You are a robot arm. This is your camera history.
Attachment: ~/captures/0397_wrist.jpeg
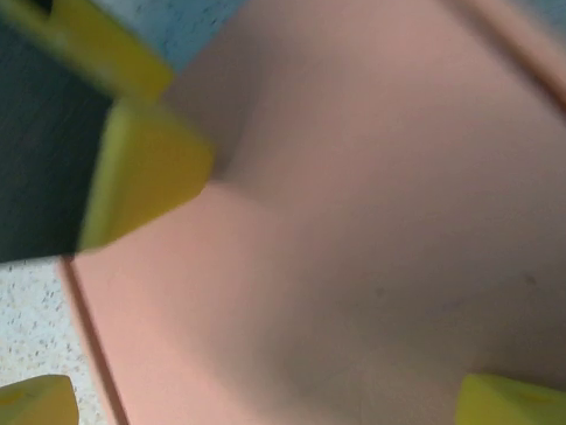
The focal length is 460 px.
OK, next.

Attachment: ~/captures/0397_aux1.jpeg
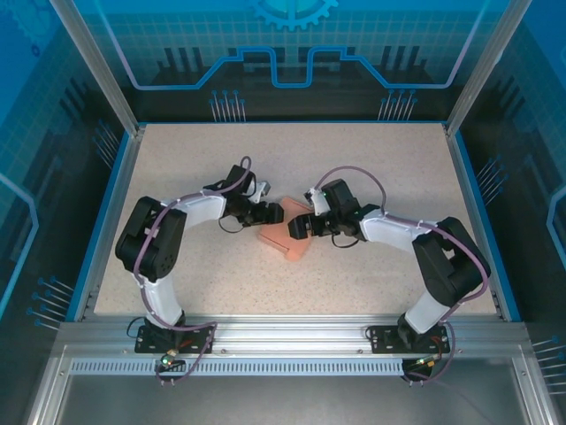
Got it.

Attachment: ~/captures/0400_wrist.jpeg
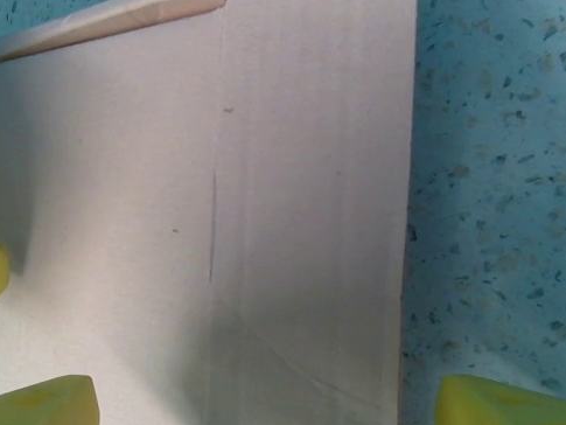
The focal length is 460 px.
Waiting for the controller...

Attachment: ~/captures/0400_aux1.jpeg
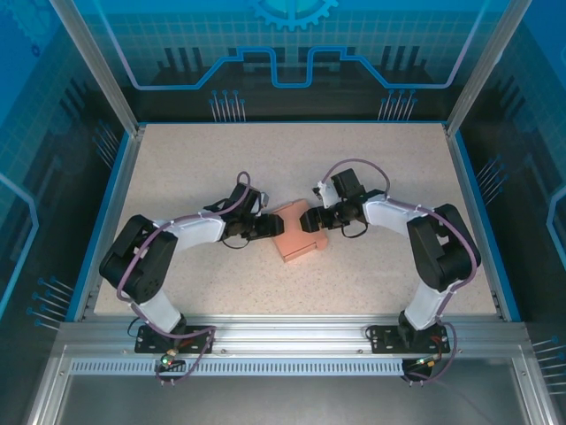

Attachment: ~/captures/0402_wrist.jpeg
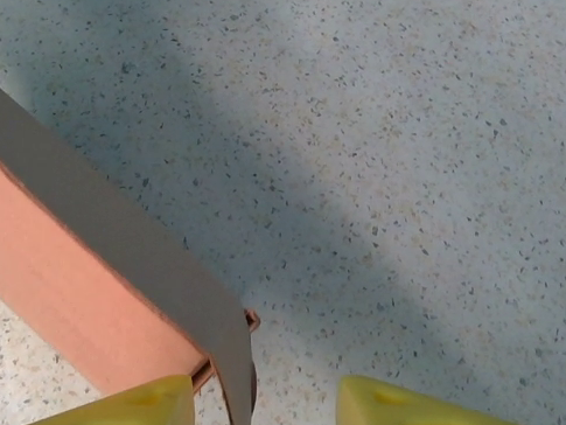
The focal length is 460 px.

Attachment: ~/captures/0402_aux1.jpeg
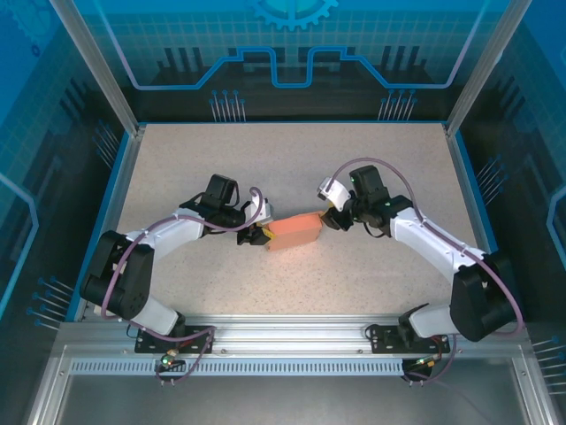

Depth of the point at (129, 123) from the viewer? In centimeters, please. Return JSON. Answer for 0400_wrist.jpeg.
{"answer_cm": 11.2}
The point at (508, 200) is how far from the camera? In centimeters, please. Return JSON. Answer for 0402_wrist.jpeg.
{"answer_cm": 25.9}
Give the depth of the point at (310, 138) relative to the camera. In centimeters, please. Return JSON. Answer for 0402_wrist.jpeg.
{"answer_cm": 25.8}
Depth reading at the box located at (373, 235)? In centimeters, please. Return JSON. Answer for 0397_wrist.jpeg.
{"answer_cm": 10.8}
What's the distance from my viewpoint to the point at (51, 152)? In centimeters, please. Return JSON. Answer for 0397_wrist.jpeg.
{"answer_cm": 8.5}
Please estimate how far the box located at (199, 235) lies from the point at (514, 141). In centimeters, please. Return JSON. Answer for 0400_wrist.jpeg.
{"answer_cm": 7.7}
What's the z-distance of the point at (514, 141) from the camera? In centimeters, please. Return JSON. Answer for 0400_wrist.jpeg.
{"answer_cm": 11.1}
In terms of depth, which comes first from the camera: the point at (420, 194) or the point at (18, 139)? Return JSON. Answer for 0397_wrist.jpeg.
{"answer": "point at (18, 139)"}
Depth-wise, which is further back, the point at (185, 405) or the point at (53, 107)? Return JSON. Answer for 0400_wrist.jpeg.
{"answer": "point at (53, 107)"}
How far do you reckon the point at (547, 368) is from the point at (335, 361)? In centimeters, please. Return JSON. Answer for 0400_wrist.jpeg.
{"answer_cm": 5.4}
